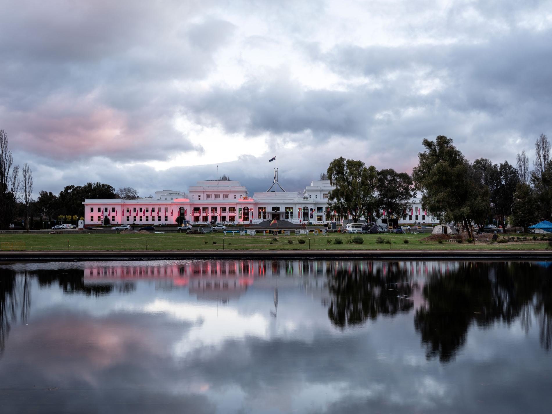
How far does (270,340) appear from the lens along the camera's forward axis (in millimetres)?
9234

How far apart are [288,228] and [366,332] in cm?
6493

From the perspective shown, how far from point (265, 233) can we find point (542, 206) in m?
38.9

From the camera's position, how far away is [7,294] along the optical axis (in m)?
14.9

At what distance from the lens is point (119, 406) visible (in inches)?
245

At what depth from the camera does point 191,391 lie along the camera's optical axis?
264 inches

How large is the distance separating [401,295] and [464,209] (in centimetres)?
3415

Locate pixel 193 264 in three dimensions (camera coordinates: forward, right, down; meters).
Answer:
(24.61, -4.61, 3.22)

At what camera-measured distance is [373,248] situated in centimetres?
3488

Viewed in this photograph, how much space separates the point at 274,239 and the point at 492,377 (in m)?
40.2

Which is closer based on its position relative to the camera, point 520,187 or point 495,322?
point 495,322

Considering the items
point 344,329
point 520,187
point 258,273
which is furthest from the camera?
point 520,187

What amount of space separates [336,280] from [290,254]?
11.7 meters

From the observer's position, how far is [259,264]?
2486 centimetres

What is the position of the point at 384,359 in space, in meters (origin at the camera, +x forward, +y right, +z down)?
(8.02, 1.98, 2.77)

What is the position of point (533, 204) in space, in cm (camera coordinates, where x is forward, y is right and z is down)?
(5891, 3448, -35)

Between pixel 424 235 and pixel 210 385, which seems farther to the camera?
pixel 424 235

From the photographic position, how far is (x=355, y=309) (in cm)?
1223

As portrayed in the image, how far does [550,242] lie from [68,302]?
126 ft

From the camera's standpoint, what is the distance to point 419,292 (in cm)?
1506

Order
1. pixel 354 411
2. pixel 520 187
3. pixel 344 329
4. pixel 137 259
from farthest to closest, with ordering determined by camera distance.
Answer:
pixel 520 187
pixel 137 259
pixel 344 329
pixel 354 411

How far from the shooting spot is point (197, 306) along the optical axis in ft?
41.7

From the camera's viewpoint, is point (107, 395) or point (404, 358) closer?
point (107, 395)
